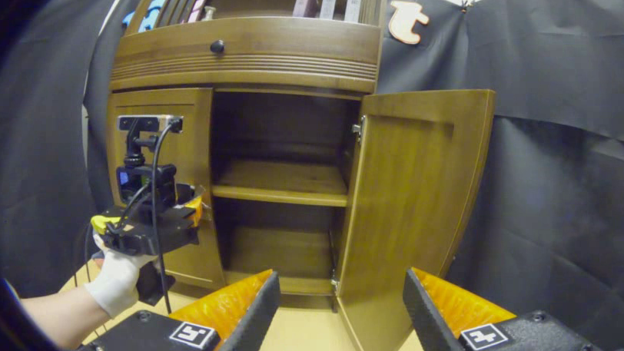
How far away from the viewer does the cabinet located at (x=249, y=54) sit?
Answer: 31.1 cm
Is the surface at (x=541, y=128) nearer the camera than the surface at (x=244, y=287) is?
Answer: No
Say the depth of the surface at (x=172, y=60).
Answer: 31.2 cm
Distance from camera: which is greater, the surface at (x=276, y=181) or the surface at (x=234, y=250)?
Answer: The surface at (x=234, y=250)
How much distance separates the camera from the surface at (x=262, y=171)?
Answer: 51.1 cm
Say the depth of the surface at (x=271, y=55).
Answer: 31.2 cm
